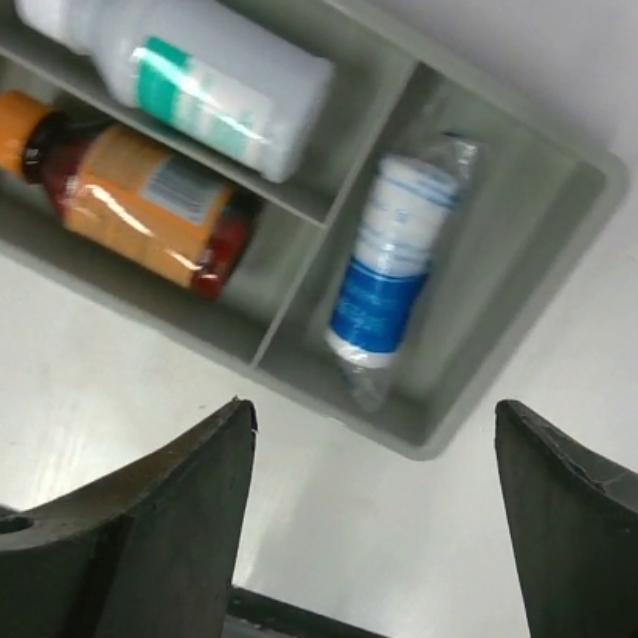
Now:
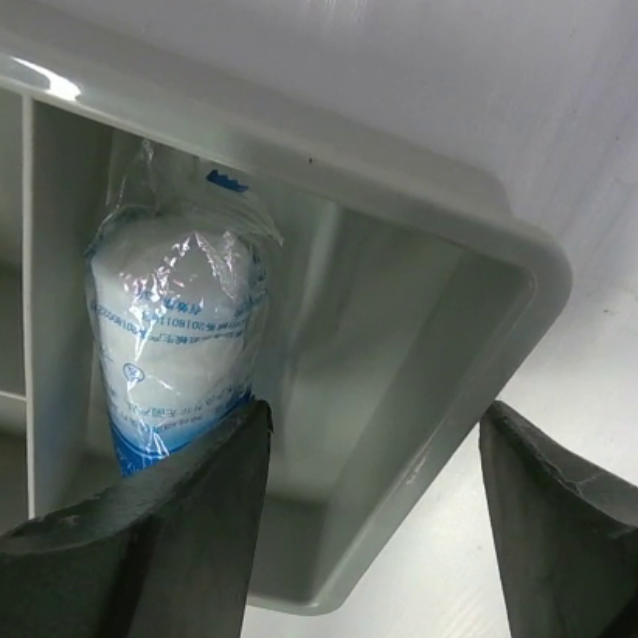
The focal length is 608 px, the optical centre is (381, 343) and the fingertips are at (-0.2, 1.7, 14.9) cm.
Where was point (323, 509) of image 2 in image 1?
[426, 404]
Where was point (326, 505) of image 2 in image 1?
[428, 401]
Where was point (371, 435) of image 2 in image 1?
[465, 341]
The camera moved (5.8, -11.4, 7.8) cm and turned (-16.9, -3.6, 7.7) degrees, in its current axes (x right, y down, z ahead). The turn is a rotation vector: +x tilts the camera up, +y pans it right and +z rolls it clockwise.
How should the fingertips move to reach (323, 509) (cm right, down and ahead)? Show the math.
Match in image 1: (426, 404)
Lens distortion: small
Corrected for the turn = (426, 404) rotated by (16.9, 3.6, -7.7) degrees = (461, 214)
Shift in y = 214 - 509 = -295 px
Pixels from centre = 214 - 343 = -129 px
Depth = (focal length · move down - pixels from centre · move ahead) / shift = (608 · (-11.4) - (-129) · 7.8) / (-295) = (-6931.2 - (-1006.2)) / (-295) = -5925 / (-295) = 20.1 cm
Right of the camera = (x - centre x) · depth / focal length = (323 - 381) · 20.1 / 608 = -1.9 cm
Down from the camera = (y - centre y) · depth / focal length = (509 - 343) · 20.1 / 608 = 5.5 cm
From the fingertips = (right, down, depth) - fingertips = (-1.9, 5.5, 20.1) - (-0.2, 1.7, 14.9) = (-1.7, 3.8, 5.2) cm
Between the fingers? no
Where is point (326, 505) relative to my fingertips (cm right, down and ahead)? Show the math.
Match in image 1: (428, 401)
Lens distortion: small
Corrected for the turn = (428, 401) rotated by (16.9, 3.6, -7.7) degrees = (463, 210)
Shift in y = 210 - 505 = -295 px
Pixels from centre = 210 - 343 = -133 px
Depth = (focal length · move down - pixels from centre · move ahead) / shift = (608 · (-11.4) - (-133) · 7.8) / (-295) = (-6931.2 - (-1037.4)) / (-295) = -5893.8 / (-295) = 20.0 cm
Right of the camera = (x - centre x) · depth / focal length = (326 - 381) · 20.0 / 608 = -1.8 cm
Down from the camera = (y - centre y) · depth / focal length = (505 - 343) · 20.0 / 608 = 5.3 cm
From the fingertips = (right, down, depth) - fingertips = (-1.8, 5.3, 20.0) - (-0.2, 1.7, 14.9) = (-1.6, 3.6, 5.1) cm
Between the fingers? no
